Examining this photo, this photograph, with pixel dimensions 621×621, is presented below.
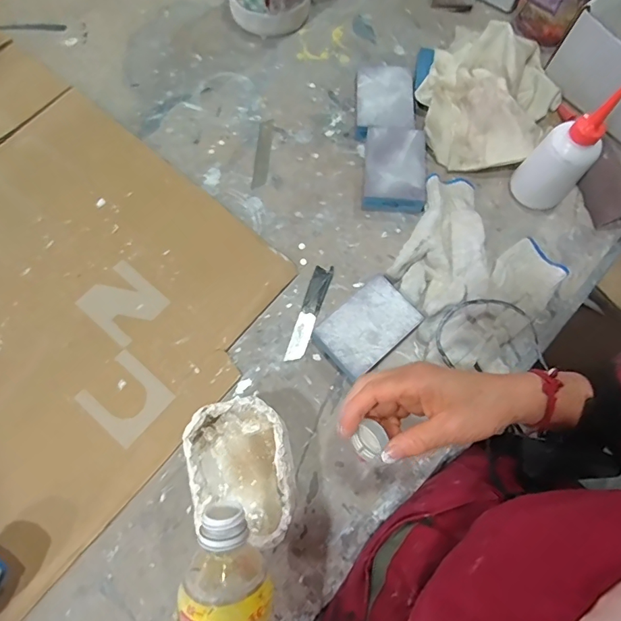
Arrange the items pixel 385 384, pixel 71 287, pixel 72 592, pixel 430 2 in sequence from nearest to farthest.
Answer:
1. pixel 385 384
2. pixel 72 592
3. pixel 71 287
4. pixel 430 2

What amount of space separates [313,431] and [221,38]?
523 millimetres

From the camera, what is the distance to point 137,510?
1.382 ft

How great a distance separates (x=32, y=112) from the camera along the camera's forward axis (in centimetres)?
54.4

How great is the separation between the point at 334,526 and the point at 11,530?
29.6 cm

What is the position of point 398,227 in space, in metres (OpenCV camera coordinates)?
(0.103, -0.097, 0.522)

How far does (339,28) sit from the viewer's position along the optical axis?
0.613 meters

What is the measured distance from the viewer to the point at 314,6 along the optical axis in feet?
2.026

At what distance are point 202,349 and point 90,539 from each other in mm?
200

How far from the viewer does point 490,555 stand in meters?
0.231

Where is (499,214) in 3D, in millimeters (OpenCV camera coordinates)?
(223, -113, 525)

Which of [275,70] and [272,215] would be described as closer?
[272,215]

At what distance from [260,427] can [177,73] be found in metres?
0.468

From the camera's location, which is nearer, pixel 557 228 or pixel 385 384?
pixel 385 384

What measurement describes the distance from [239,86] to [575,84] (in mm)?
427

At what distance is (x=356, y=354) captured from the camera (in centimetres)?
44.6

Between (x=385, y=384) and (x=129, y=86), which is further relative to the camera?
(x=129, y=86)

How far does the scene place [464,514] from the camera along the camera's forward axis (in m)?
0.358

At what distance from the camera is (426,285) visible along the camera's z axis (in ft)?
1.599

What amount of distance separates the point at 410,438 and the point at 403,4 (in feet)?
2.050

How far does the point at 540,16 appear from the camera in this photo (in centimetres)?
58.6

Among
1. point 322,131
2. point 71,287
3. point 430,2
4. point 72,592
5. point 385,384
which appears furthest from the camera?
point 430,2

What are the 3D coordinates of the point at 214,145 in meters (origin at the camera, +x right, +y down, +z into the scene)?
(-0.118, -0.202, 0.546)
